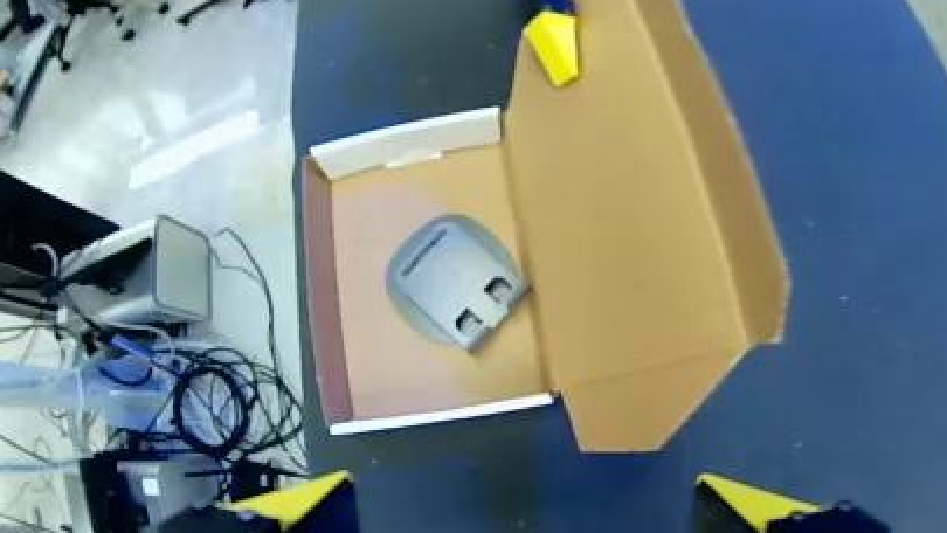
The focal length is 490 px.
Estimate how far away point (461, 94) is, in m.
0.371
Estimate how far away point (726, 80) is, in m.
0.361
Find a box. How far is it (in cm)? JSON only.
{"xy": [347, 284], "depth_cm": 34.6}
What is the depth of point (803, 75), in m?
0.359
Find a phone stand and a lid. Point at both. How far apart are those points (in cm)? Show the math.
Phone stand: at (457, 284), depth ~ 31.8 cm
Lid: at (648, 188), depth ~ 20.5 cm
Gap across the image ~ 10.4 cm
Depth gap = 31.8 - 20.5 = 11.3 cm
Distance = sqrt(gap across the image**2 + depth gap**2) = sqrt(10.4**2 + 11.3**2) = 15.4 cm
